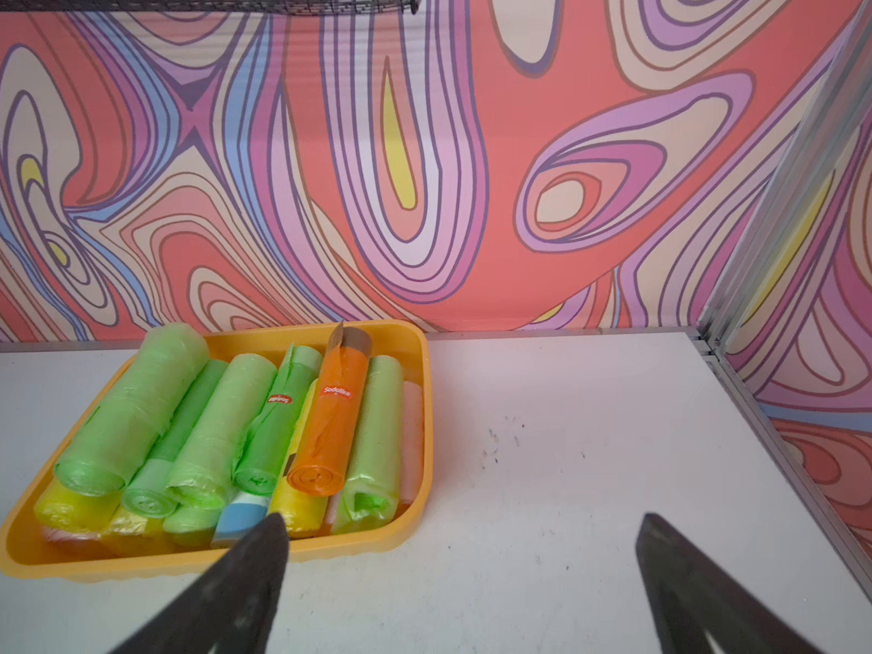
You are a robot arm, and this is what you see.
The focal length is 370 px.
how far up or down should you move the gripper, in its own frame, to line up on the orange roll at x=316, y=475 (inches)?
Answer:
5.4 inches down
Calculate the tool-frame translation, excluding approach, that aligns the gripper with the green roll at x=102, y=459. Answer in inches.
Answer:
11.1 inches left and 5.0 inches down
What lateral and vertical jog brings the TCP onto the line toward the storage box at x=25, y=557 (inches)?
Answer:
13.9 inches left and 7.9 inches down
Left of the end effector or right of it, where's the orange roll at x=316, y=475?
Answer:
left
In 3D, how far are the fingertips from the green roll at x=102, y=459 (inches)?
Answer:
~13.6 inches
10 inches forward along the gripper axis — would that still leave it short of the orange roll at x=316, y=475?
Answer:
no
